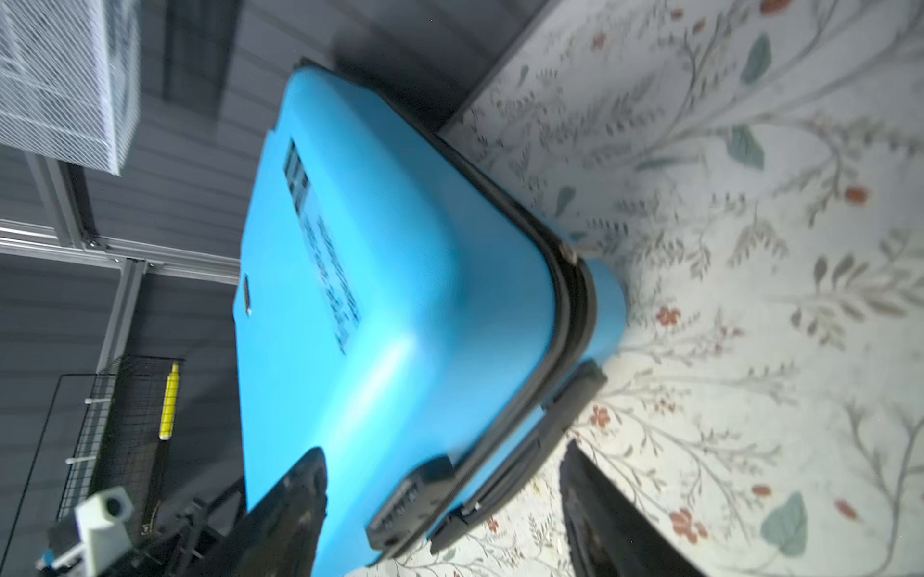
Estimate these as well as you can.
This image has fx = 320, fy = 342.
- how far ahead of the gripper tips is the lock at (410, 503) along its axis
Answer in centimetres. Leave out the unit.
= 4.6
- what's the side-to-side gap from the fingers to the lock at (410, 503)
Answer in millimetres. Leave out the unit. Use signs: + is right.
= -18
